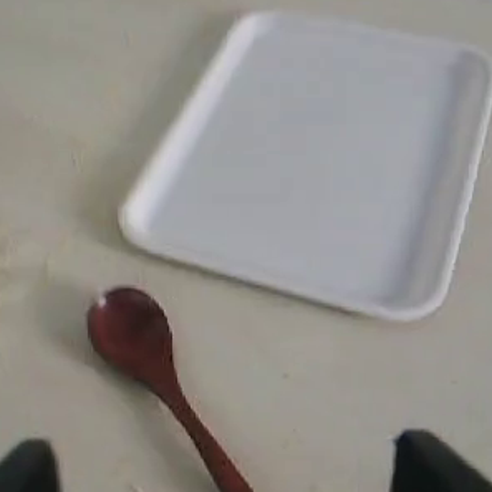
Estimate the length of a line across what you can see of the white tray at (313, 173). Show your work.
True size ≈ 19.2 cm
Edge pixels: (178, 120), (470, 193)
Size in the image = √((470 - 178)² + (193 - 120)²) = 301 px
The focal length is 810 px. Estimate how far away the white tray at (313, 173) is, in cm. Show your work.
Depth = focal length × true size / size in the image = 810 × 19.2 / 301 = 51.7 cm
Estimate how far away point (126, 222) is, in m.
0.48
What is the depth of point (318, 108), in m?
0.56
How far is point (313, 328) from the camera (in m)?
0.44
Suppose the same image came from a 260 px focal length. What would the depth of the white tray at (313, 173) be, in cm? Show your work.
Depth = focal length × true size / size in the image = 260 × 19.2 / 301 = 16.6 cm
